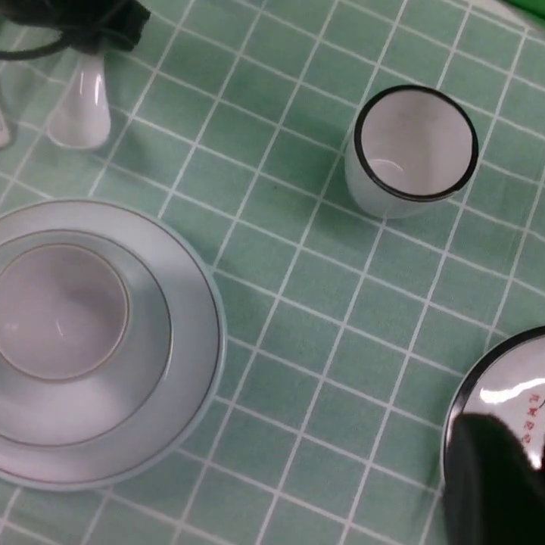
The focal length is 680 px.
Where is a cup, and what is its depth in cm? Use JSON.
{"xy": [414, 146], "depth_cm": 46.0}
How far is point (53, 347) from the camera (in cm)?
35.9
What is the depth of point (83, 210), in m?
0.44
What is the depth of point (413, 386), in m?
0.46
